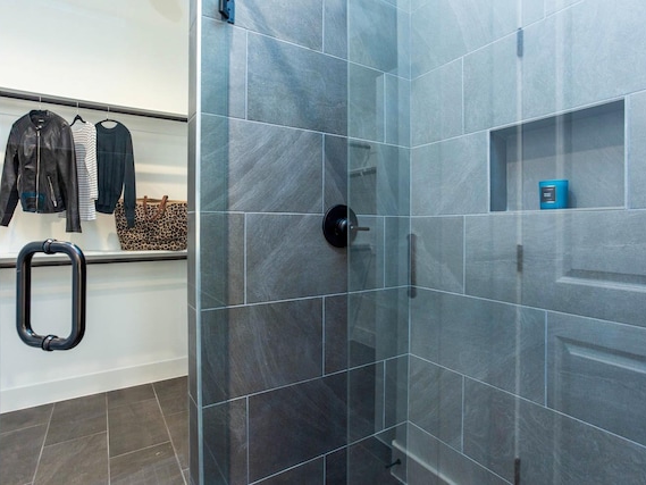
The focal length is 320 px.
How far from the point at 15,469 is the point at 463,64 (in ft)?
7.35

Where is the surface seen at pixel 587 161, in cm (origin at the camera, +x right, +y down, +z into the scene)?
(74, -22, 88)

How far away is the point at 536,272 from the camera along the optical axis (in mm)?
959

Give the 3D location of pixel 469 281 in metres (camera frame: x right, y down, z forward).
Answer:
(0.52, 0.14, 1.13)

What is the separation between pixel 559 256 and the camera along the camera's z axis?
35.7 inches

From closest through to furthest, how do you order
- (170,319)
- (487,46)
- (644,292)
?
1. (644,292)
2. (487,46)
3. (170,319)

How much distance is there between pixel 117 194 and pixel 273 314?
1.03 metres

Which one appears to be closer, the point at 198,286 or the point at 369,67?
the point at 198,286

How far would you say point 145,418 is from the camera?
1583 millimetres

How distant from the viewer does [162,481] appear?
4.28 feet

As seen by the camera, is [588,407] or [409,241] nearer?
[588,407]

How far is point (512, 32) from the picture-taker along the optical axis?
100 centimetres

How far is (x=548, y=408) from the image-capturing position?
3.03 feet

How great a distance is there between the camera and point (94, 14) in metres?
1.63

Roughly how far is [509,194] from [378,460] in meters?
1.09

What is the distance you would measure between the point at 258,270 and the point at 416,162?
0.75 metres

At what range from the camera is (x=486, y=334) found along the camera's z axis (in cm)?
109

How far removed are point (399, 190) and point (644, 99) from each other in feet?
2.32

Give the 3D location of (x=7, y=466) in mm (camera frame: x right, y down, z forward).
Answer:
(-1187, 841, 1210)

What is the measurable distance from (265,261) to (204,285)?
0.63 ft

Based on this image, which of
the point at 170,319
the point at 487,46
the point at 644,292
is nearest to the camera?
the point at 644,292

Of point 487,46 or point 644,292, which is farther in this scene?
point 487,46

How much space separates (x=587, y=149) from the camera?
0.88m
